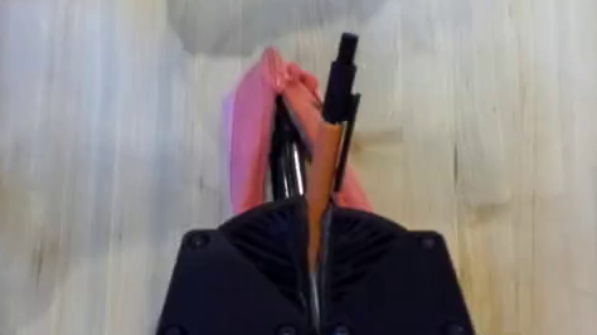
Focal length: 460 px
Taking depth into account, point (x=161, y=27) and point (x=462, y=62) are 10 inches apart.
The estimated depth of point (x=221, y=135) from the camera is 15 inches.
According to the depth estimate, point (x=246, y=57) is 16 inches from the camera.
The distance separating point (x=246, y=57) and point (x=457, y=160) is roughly 8 inches.
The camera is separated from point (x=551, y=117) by 15 inches.
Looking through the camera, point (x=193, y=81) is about 15 inches away.
